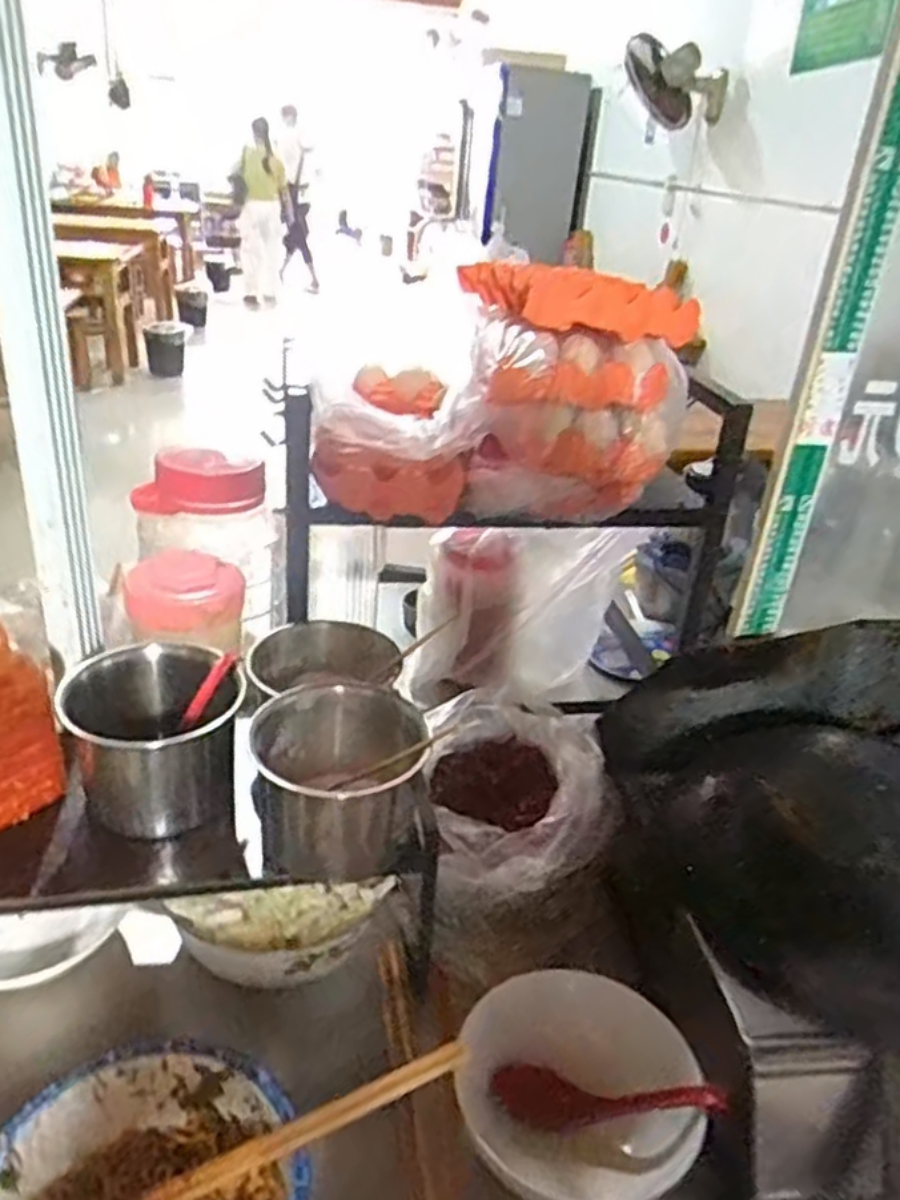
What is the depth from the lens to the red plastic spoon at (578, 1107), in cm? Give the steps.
Edges: (489, 1081), (725, 1109)
Real span across the view: about 16.9 cm
Span in the image = sqrt((725 - 489)^2 + (1109 - 1081)^2) = 238 px
Focal length: about 870 px
Depth = focal length * real span / span in the image = 870 * 16.9 / 238 = 61.8 cm
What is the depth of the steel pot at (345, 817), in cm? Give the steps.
Edges: (337, 684), (337, 882)
Real span across the view: about 15.3 cm
Span in the image = 882 - 684 = 198 px
Depth = focal length * real span / span in the image = 870 * 15.3 / 198 = 67.2 cm
